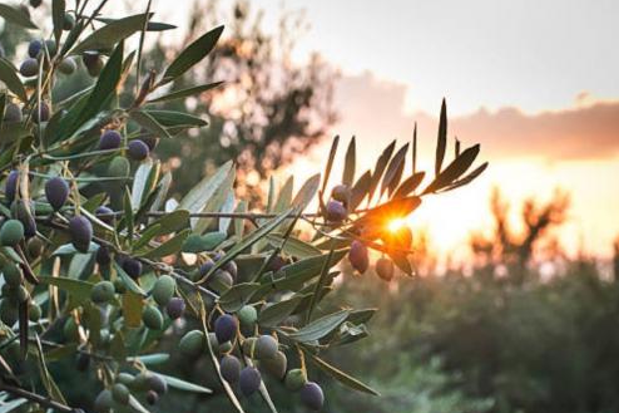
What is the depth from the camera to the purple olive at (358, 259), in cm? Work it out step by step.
Edges: (359, 241), (359, 274)
Actual size parallel to the image plane ≈ 2.0 cm
Size in the image = 274 - 241 = 33 px
Focal length ≈ 980 px
Distance from the camera = focal length × actual size / size in the image = 980 × 2.0 / 33 = 59.4 cm
